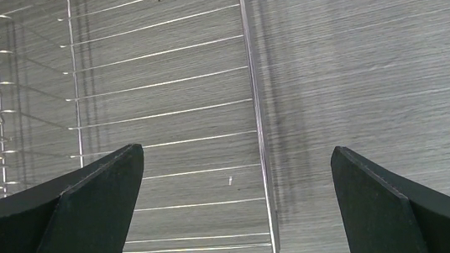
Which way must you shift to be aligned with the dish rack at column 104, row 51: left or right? Left
